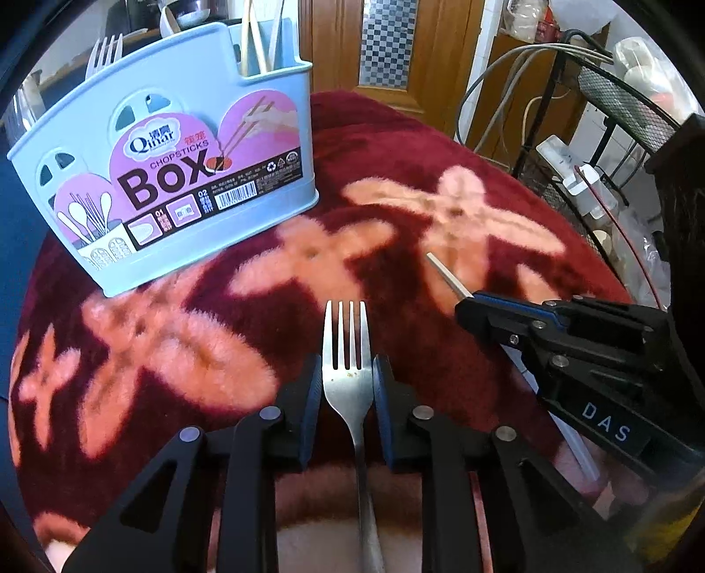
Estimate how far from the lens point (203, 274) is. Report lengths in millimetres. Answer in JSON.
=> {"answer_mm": 150}
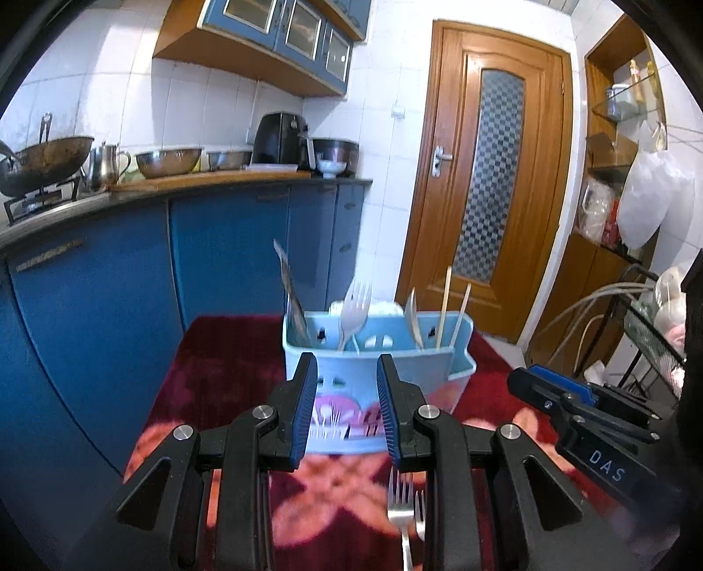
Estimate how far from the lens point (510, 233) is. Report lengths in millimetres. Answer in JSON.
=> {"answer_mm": 1317}
